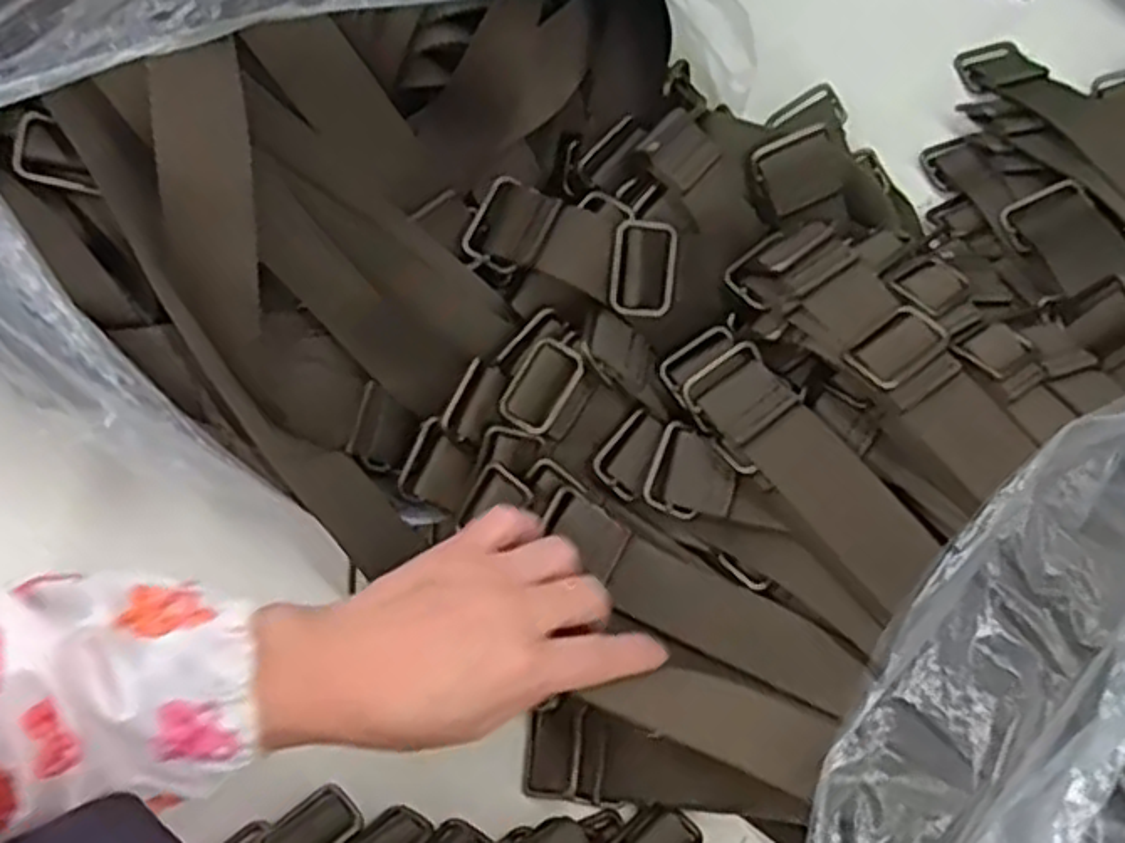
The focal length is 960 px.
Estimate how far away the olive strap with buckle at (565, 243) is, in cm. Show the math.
Opposite edges: (463, 231), (677, 279)
Physical span ≈ 10.4 cm
Span in the image = sqrt((677 - 463)^2 + (279 - 231)^2) = 219 px
Depth = focal length * physical span / span in the image = 960 * 10.4 / 219 = 45.6 cm
